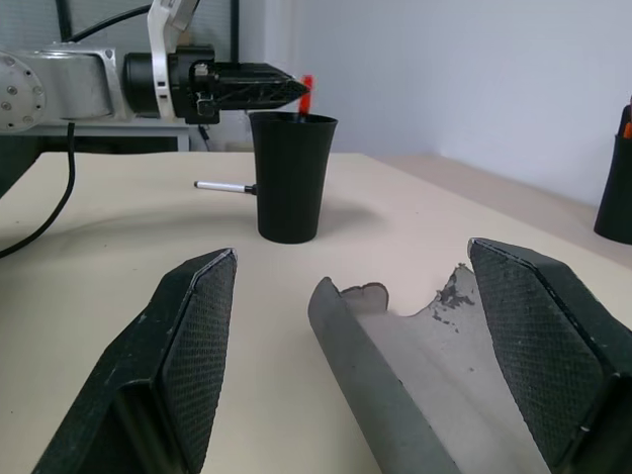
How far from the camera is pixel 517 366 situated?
0.079 meters

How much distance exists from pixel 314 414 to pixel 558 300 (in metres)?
0.156

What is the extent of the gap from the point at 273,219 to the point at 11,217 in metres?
0.263

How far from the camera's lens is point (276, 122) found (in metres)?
0.331

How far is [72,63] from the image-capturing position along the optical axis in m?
0.293

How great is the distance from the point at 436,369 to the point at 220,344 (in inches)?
7.01

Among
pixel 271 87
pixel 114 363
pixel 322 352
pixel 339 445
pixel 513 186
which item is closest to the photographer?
pixel 114 363

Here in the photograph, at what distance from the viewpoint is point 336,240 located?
0.404 meters

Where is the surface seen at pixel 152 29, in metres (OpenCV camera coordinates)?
(-0.128, -0.163, 0.307)

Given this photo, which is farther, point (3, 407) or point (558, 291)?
point (3, 407)

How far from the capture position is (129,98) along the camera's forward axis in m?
0.321

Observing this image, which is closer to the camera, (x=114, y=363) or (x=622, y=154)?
(x=114, y=363)

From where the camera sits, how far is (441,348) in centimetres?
25.0

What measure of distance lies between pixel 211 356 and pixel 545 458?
0.213 feet

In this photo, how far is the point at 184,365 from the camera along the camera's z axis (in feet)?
0.218

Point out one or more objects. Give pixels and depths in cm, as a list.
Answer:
- white marker (221, 187): 52.3 cm

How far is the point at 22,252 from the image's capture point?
329 millimetres

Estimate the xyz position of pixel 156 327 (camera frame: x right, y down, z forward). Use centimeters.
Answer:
(-2.6, 1.5, 6.5)
